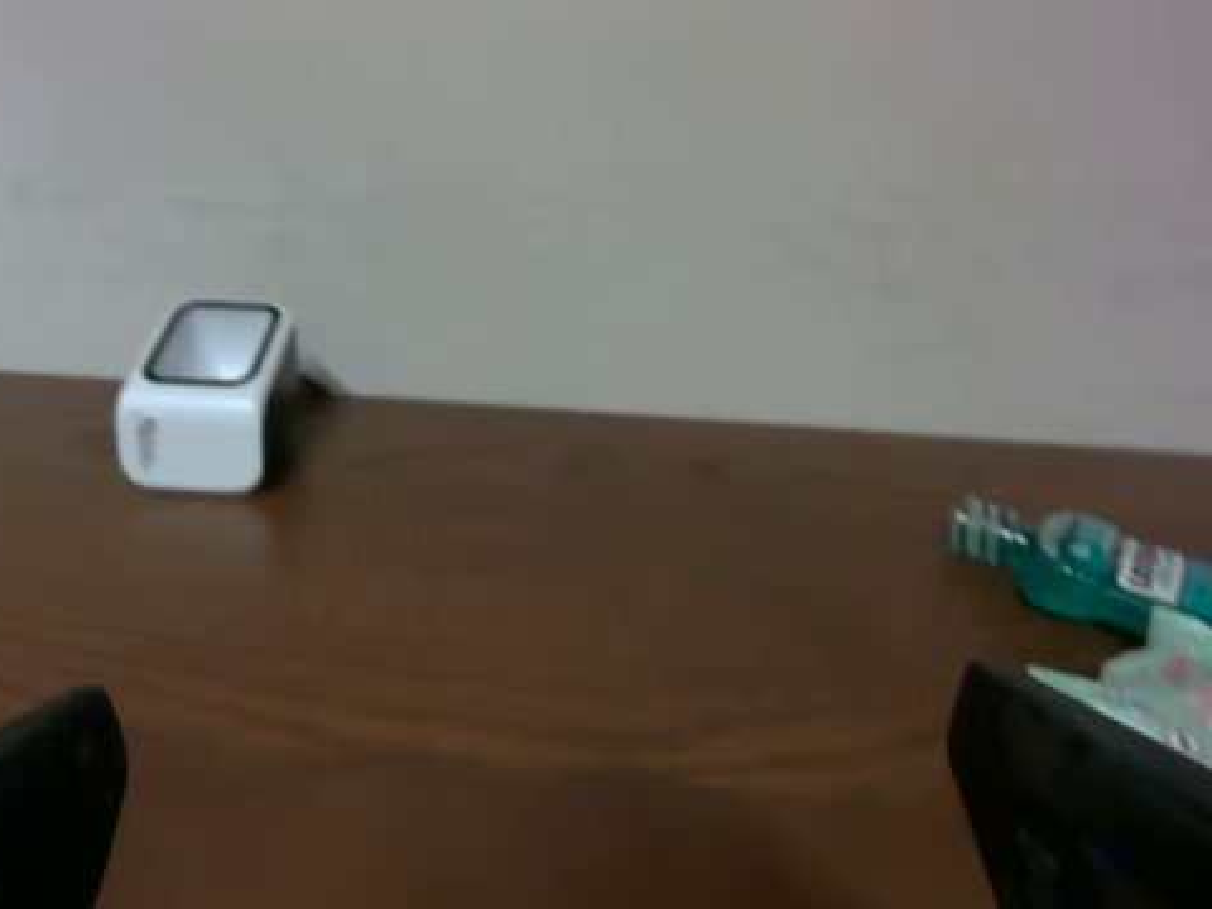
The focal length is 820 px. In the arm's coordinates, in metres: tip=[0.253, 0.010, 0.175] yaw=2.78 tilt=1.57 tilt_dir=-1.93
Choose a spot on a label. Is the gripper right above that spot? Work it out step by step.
Label: at (1152, 566)
Where the gripper would land: below the picture
Offset right in the picture ≈ 0.319 m
Offset up in the picture ≈ 0.276 m
Picture right, in the arm's axes = (cos(yaw), sin(yaw)) = (cos(2.78), sin(2.78)) = (-0.935, 0.354)
Picture up, in the arm's axes = (-sin(yaw), cos(yaw)) = (-0.354, -0.935)
Move = offset right × picture right + offset up × picture up = 0.319 × (-0.935, 0.354) + 0.276 × (-0.354, -0.935) = (-0.396, -0.145) m
Target = tip + move = (0.253, 0.010) + (-0.396, -0.145) = (-0.143, -0.135) m
Distance to move = √((-0.396)² + (-0.145)²) = 0.422 m
Lined up (within 0.02 m)? 0.422 ≥ 0.02, so no
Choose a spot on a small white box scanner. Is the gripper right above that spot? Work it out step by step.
Small white box scanner: at (210, 387)
Where the gripper would land: below the picture
Offset right in the picture ≈ -0.182 m
Offset up in the picture ≈ 0.378 m
Picture right, in the arm's axes = (cos(yaw), sin(yaw)) = (cos(2.78), sin(2.78)) = (-0.935, 0.354)
Picture up, in the arm's axes = (-sin(yaw), cos(yaw)) = (-0.354, -0.935)
Move = offset right × picture right + offset up × picture up = -0.182 × (-0.935, 0.354) + 0.378 × (-0.354, -0.935) = (0.036, -0.418) m
Target = tip + move = (0.253, 0.010) + (0.036, -0.418) = (0.289, -0.408) m
Distance to move = √(0.036² + (-0.418)²) = 0.420 m
Lined up (within 0.02 m)? 0.420 ≥ 0.02, so no
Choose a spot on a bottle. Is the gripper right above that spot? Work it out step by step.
Bottle: at (1097, 576)
Where the gripper would land: below the picture
Offset right in the picture ≈ 0.290 m
Offset up in the picture ≈ 0.272 m
Picture right, in the arm's axes = (cos(yaw), sin(yaw)) = (cos(2.78), sin(2.78)) = (-0.935, 0.354)
Picture up, in the arm's axes = (-sin(yaw), cos(yaw)) = (-0.354, -0.935)
Move = offset right × picture right + offset up × picture up = 0.290 × (-0.935, 0.354) + 0.272 × (-0.354, -0.935) = (-0.367, -0.152) m
Target = tip + move = (0.253, 0.010) + (-0.367, -0.152) = (-0.114, -0.142) m
Distance to move = √((-0.367)² + (-0.152)²) = 0.397 m
Lined up (within 0.02 m)? 0.397 ≥ 0.02, so no
